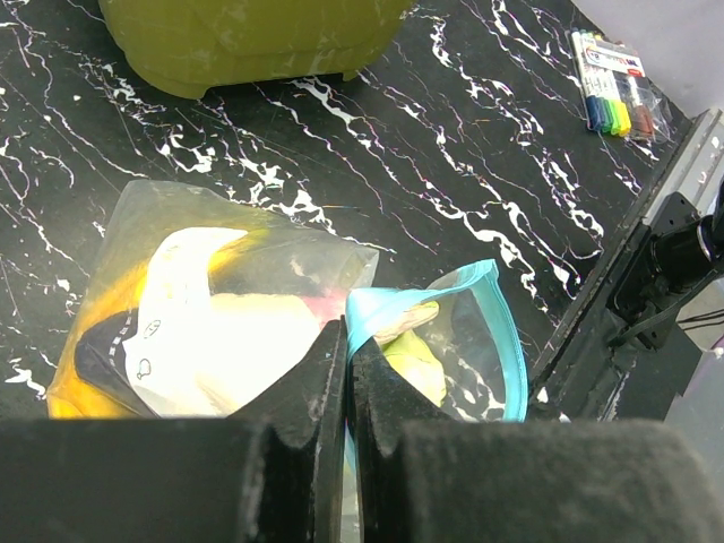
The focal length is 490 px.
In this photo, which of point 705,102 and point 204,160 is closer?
point 204,160

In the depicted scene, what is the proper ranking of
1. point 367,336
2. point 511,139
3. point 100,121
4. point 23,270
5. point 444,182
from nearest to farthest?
point 367,336
point 23,270
point 100,121
point 444,182
point 511,139

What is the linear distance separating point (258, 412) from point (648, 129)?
2.126 ft

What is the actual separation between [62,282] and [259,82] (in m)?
0.23

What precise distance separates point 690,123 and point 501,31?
298 mm

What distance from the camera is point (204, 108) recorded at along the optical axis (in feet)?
1.30

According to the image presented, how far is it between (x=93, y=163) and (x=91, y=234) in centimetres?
5.6

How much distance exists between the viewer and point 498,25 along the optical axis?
0.56 m

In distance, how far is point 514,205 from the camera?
1.579ft

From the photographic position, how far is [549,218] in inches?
19.39

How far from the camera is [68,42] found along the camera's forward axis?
1.228ft

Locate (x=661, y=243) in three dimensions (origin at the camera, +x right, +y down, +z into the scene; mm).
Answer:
(308, -29, 504)

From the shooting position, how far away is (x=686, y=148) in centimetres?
61.7

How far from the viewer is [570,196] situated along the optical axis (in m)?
0.51

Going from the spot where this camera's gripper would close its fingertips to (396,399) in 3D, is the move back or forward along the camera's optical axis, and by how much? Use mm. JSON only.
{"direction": "back", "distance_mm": 60}

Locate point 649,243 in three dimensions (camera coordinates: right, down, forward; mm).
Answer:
(305, -29, 518)

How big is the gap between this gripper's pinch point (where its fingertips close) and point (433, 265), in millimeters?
286

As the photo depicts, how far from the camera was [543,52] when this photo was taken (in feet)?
1.89

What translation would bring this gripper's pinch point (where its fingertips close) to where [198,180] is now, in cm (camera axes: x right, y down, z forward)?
(-12.2, -9.0, 22.6)

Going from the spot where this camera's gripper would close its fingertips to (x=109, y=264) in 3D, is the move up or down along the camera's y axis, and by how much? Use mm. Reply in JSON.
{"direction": "up", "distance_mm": 25}

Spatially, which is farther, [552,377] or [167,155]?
[552,377]

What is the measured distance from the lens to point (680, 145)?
0.62m

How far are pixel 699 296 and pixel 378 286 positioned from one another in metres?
0.38

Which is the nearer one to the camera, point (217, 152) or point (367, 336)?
point (367, 336)

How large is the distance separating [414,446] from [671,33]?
76.8 cm

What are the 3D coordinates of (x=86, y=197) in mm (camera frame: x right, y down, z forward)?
(-195, -52, 341)

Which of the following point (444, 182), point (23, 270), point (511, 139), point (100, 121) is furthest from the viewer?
point (511, 139)
